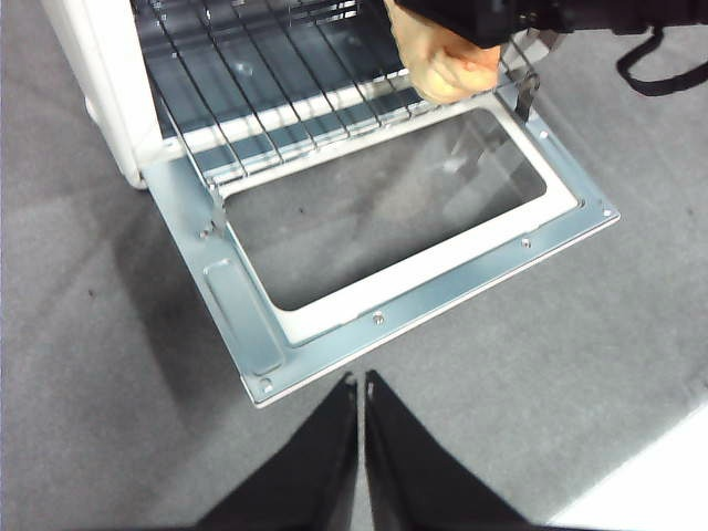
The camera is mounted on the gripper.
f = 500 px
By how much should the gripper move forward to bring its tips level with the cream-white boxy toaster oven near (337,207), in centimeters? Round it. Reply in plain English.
The gripper's remaining advance to be level with the cream-white boxy toaster oven near (337,207) is 25 centimeters.
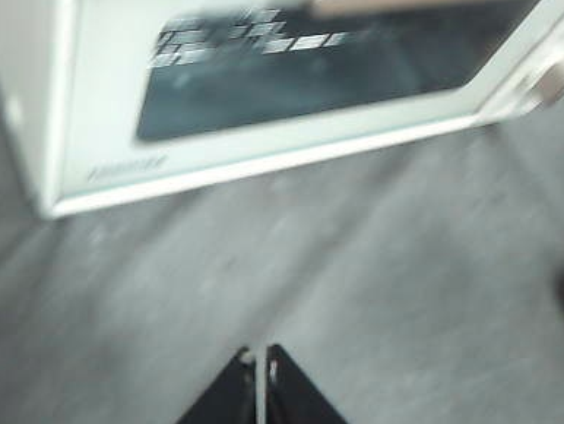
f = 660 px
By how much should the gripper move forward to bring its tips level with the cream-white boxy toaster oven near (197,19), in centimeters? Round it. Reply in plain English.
The gripper's remaining advance to be level with the cream-white boxy toaster oven near (197,19) is 16 centimeters.
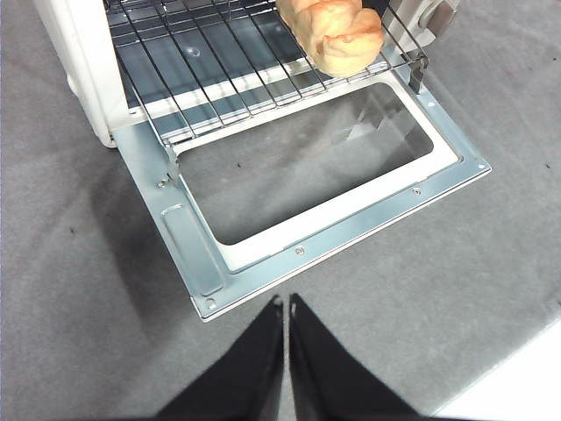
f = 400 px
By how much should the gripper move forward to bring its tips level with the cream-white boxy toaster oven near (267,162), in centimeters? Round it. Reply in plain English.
The gripper's remaining advance to be level with the cream-white boxy toaster oven near (267,162) is 25 centimeters.
